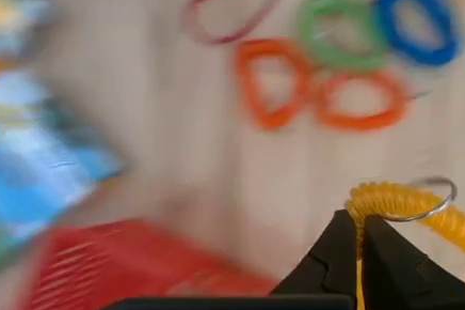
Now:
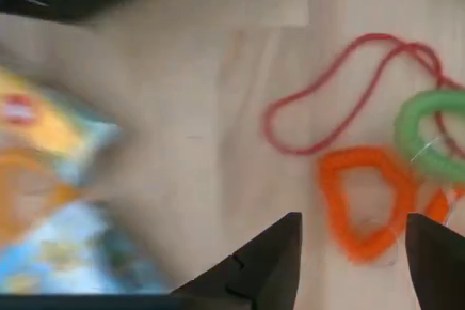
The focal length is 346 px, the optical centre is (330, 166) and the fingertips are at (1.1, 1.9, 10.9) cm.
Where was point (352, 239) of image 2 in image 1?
[260, 113]
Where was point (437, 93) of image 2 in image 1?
out of view
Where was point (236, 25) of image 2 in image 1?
out of view
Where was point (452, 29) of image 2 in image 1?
out of view
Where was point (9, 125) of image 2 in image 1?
out of view
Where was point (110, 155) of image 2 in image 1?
[45, 33]
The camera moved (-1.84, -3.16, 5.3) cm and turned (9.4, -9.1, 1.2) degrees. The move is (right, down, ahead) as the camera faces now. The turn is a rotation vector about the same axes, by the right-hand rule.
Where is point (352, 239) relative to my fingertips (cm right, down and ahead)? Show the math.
Same point in image 1: (260, 113)
Lens distortion: small
Without the rotation = (260, 113) rotated by (-9.4, 9.1, -1.2) degrees = (316, 172)
Shift in y = 172 − 239 = -67 px
Pixels from centre = 172 − 166 = 6 px
Depth = (focal length × move down − pixels from centre × move ahead) ÷ shift = (346 × (-3.16) − 6 × 5.3) ÷ (-67) = (-1093.36 − 31.8) ÷ (-67) = -1125.16 ÷ (-67) = 16.8 cm
Right of the camera = (x − centre x) × depth ÷ focal length = (352 − 330) × 16.8 ÷ 346 = 1.1 cm
Down from the camera = (y − centre y) × depth ÷ focal length = (239 − 166) × 16.8 ÷ 346 = 3.5 cm
From the fingertips = (right, down, depth) − fingertips = (1.1, 3.5, 16.8) − (1.1, 1.9, 10.9) = (0.0, 1.6, 5.9) cm
Is that point where the fingertips would close? no
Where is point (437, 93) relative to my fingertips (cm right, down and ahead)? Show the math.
Same point in image 1: out of view, so can't triangulate
Depth ≈ 15.6 cm
Right of the camera = (x − centre x) × depth ÷ focal length = (437 − 330) × 15.6 ÷ 346 = 4.8 cm
Down from the camera = (y − centre y) × depth ÷ focal length = (93 − 166) × 15.6 ÷ 346 = -3.3 cm
From the fingertips = (right, down, depth) − fingertips = (4.8, -3.3, 15.6) − (1.1, 1.9, 10.9) = (3.7, -5.2, 4.7) cm
Is that point where the fingertips would close? no
